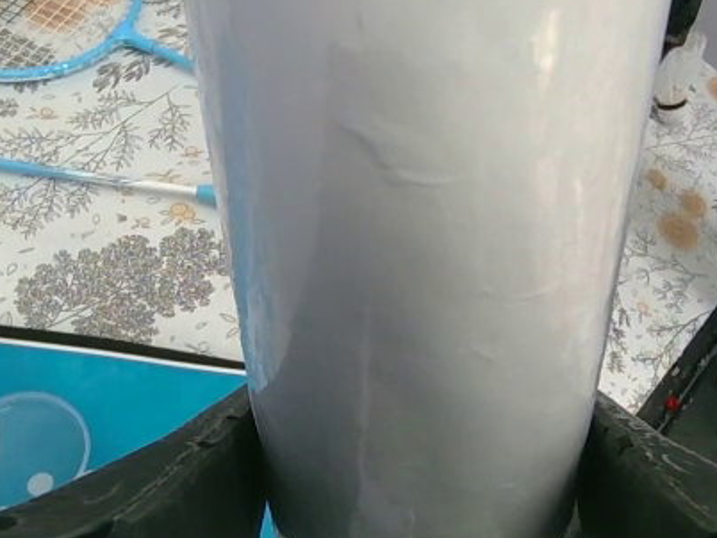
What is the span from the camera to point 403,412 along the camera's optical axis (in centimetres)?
9.2

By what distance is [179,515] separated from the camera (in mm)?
91

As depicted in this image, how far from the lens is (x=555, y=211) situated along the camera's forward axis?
0.266 ft

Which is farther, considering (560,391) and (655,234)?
(655,234)

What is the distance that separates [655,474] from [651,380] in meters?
0.447

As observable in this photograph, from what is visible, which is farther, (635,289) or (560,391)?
(635,289)

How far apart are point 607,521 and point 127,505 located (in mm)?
75

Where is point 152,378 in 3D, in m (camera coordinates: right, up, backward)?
(-0.116, -0.063, -0.403)

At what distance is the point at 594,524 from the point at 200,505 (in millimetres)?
68

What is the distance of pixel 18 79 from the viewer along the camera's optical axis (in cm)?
51.7

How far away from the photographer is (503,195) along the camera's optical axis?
0.078 m

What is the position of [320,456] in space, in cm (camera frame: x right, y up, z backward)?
(-0.6, -2.8, -10.1)

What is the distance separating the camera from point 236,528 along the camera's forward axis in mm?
116

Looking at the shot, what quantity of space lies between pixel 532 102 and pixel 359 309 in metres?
0.032

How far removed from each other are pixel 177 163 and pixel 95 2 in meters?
0.164

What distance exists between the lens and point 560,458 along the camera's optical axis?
0.344ft

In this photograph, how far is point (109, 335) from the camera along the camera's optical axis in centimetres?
43.5

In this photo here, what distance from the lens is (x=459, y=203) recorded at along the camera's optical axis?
7.8cm

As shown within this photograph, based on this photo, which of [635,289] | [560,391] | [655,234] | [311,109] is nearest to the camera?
[311,109]

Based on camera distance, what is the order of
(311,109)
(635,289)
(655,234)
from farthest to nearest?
(655,234) → (635,289) → (311,109)

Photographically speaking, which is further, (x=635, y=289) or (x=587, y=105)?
(x=635, y=289)

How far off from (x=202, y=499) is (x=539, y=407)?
0.164 ft

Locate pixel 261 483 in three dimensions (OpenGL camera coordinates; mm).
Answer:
(-18, -40, -131)
